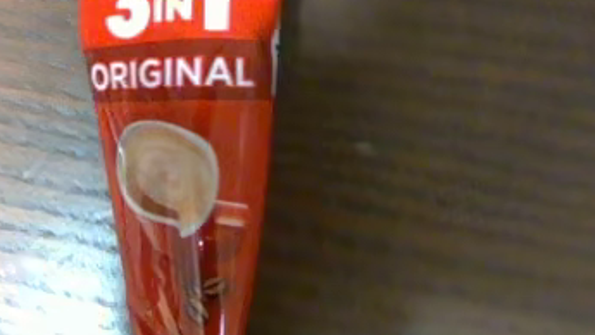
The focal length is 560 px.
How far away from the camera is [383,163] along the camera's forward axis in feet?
0.300

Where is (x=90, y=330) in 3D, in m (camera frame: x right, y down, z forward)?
(-0.037, 0.029, 0.095)

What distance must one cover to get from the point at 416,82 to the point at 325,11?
0.018 metres

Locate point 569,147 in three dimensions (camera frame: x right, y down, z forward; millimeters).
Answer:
(40, -3, 92)

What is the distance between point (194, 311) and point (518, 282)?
2.06 inches

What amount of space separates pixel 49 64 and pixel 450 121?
6.5cm

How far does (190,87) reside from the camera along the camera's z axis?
75mm

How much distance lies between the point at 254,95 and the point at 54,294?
0.171ft

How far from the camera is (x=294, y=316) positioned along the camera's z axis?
95mm

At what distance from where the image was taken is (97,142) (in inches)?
3.54

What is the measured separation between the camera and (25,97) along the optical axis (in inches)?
3.49

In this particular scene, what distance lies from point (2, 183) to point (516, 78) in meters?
0.085

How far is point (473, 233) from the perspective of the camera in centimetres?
9.4

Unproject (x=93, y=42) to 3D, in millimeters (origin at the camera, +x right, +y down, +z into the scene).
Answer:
(-29, -18, 77)

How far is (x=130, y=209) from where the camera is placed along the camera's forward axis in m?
0.078

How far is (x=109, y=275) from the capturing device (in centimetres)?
9.3

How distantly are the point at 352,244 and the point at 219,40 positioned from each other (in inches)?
1.56

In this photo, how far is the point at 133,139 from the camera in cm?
7.7
